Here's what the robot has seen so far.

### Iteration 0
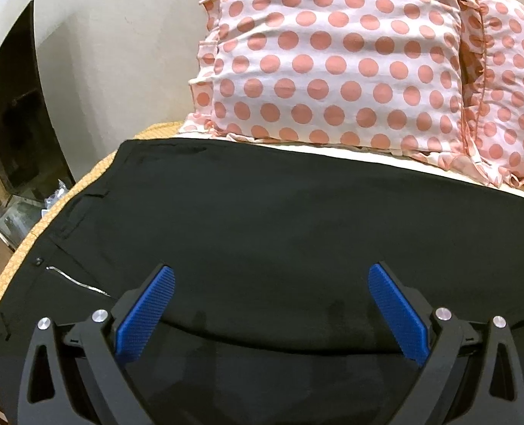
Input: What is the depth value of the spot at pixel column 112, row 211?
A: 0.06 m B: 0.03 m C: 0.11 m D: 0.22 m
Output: D
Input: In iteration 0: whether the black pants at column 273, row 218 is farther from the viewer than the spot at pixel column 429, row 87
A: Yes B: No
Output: B
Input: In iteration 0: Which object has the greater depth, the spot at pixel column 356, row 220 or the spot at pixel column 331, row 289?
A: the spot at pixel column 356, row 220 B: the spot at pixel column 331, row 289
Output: A

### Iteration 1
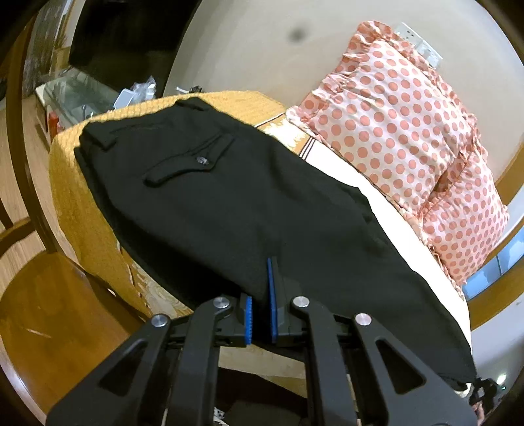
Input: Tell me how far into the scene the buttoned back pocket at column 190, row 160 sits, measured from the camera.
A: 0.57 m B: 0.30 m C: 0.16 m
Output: C
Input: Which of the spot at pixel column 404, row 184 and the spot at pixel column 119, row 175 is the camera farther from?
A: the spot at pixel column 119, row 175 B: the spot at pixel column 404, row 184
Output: B
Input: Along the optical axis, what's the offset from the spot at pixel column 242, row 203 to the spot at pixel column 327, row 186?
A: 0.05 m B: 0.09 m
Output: B
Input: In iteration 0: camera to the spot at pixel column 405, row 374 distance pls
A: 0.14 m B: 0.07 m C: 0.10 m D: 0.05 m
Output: C
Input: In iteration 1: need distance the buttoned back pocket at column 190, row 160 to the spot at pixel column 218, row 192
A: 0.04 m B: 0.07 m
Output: A
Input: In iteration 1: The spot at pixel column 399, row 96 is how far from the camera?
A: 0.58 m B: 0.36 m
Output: B
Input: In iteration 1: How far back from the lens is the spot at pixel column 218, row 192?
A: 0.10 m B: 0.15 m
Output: B
